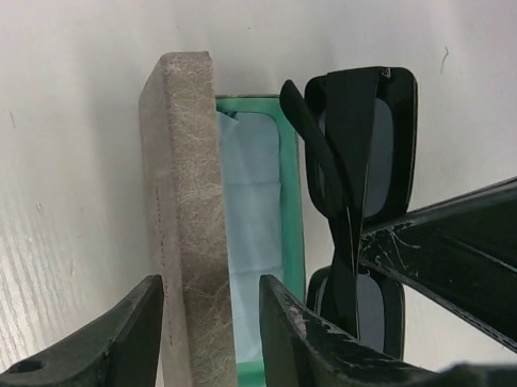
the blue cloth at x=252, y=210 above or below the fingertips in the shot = above
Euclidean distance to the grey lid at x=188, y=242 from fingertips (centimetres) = 1.9
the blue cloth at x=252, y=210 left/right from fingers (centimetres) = 2.3 right
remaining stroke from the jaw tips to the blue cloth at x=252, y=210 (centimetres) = 7.7
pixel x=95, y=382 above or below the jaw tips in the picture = below
